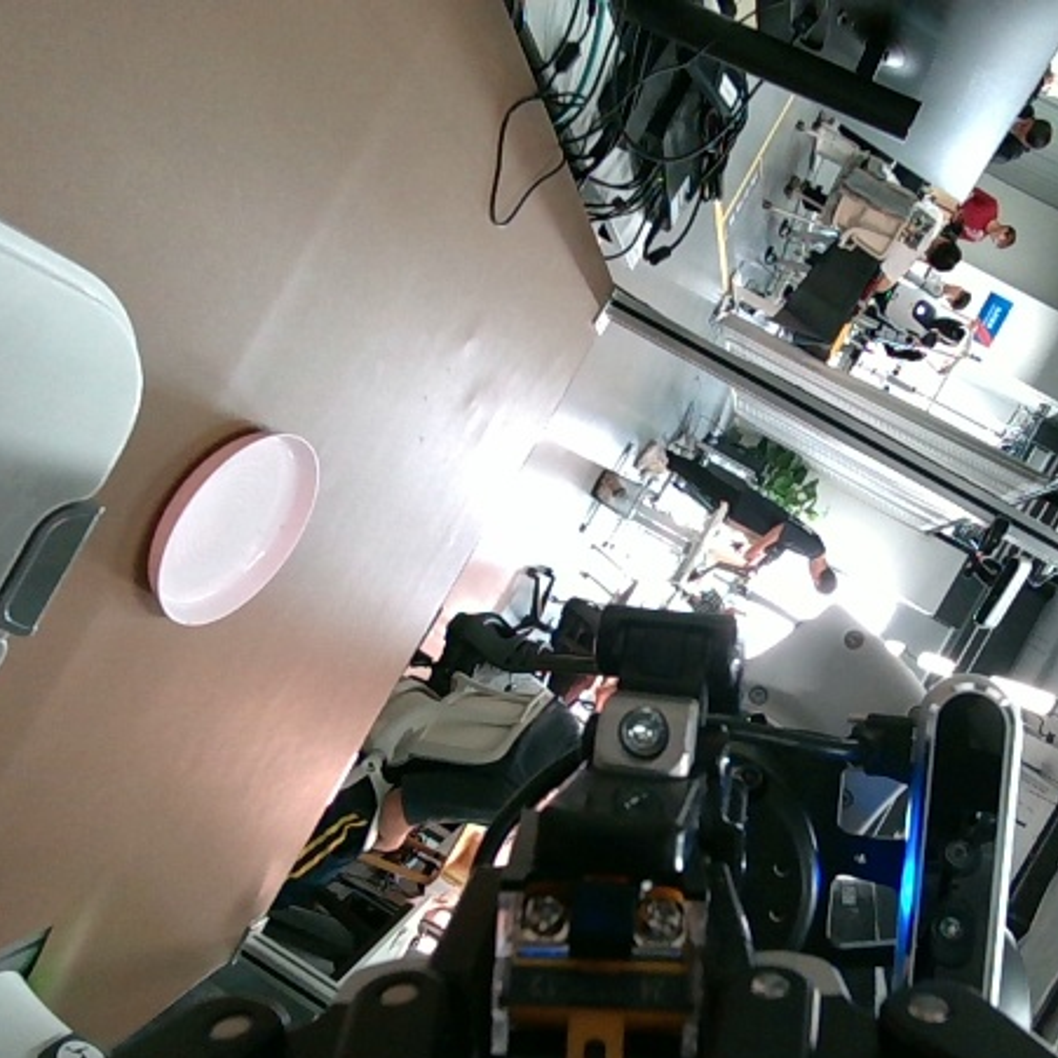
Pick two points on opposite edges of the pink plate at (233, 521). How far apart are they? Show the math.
Actual size ≈ 18.6 cm
Opposite edges: (170, 618), (292, 434)
Apparent size = √((292 - 170)² + (618 - 434)²) = 221 px
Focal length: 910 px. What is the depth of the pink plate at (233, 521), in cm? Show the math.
Distance = focal length × actual size / apparent size = 910 × 18.6 / 221 = 76.6 cm
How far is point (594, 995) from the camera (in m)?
0.17
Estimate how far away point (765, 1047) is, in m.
0.10
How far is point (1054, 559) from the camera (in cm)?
137.7
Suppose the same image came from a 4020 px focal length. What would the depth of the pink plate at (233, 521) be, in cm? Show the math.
Distance = focal length × actual size / apparent size = 4020 × 18.6 / 221 = 338.3 cm
